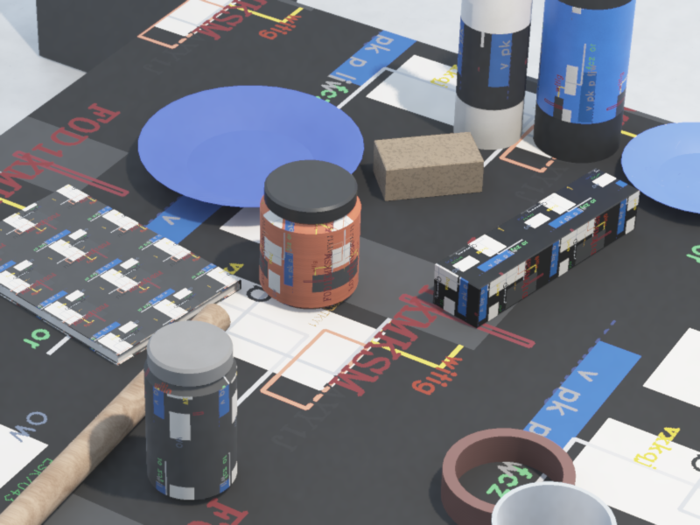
Check: the box seen at (x=535, y=248) nearer than 0.91 m to camera? (Y/N)
N
Depth reading at the book seen at (x=102, y=274)? Round it.
1.8 m
Measured from the camera, is the plate seen at (x=243, y=141) farther than the spot at pixel (x=60, y=54)? (Y/N)
N
Tell me the distance from the viewpoint to the spot at pixel (x=447, y=38). Round it.
3.7 m
